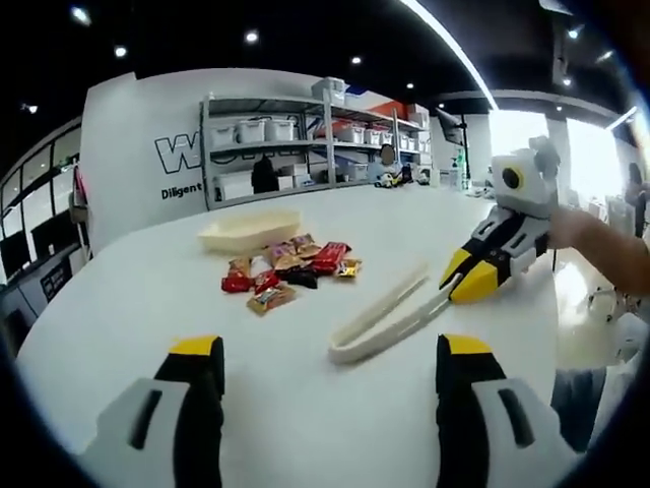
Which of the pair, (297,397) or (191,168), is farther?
(191,168)

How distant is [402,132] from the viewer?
3855 millimetres

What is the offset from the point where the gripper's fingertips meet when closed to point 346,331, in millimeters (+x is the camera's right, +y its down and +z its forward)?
(15, 13, 23)

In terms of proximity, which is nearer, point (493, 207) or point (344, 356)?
point (344, 356)

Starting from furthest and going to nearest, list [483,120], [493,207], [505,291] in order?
[483,120], [493,207], [505,291]

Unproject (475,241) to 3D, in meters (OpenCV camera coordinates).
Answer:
(0.153, -0.003, 0.187)

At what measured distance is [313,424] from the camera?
82mm

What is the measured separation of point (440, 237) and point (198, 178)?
2669mm

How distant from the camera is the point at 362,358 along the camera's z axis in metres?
0.127

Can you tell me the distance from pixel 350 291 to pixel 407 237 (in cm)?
19.2

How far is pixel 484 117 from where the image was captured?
3.495m

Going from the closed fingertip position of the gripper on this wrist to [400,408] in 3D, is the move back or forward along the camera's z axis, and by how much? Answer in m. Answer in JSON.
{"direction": "back", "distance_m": 0.038}

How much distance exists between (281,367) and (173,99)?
298.0cm

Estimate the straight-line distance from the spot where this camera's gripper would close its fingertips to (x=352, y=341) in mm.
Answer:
34

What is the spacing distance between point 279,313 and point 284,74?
11.422ft

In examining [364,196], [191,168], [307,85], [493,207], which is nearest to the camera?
[493,207]

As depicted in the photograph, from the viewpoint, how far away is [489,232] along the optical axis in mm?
181

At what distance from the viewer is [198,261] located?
1.029ft

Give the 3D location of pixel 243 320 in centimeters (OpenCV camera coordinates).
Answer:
(-7.6, 6.7, 17.1)

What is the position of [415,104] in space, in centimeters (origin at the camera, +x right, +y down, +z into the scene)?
(203.8, -330.5, 398.1)

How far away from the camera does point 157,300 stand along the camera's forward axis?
0.645ft

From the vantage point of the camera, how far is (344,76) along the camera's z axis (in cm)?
291.7

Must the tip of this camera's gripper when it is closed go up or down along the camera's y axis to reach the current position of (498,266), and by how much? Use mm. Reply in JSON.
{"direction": "up", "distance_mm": 31}

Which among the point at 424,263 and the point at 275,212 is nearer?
the point at 424,263

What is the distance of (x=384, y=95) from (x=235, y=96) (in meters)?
3.340

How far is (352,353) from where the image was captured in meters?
0.126

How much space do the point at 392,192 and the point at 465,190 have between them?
1.713ft
